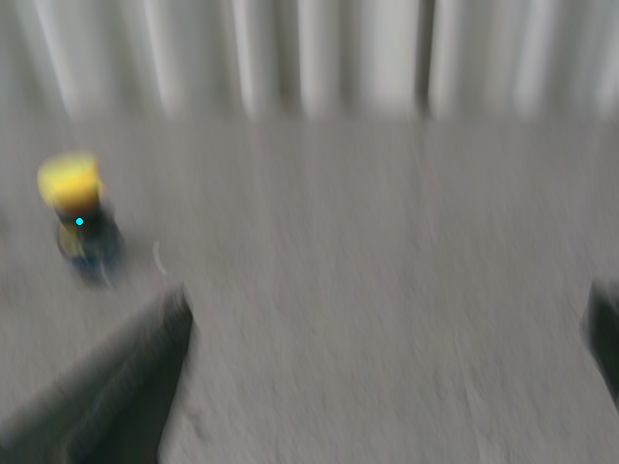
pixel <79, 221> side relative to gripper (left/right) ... Left
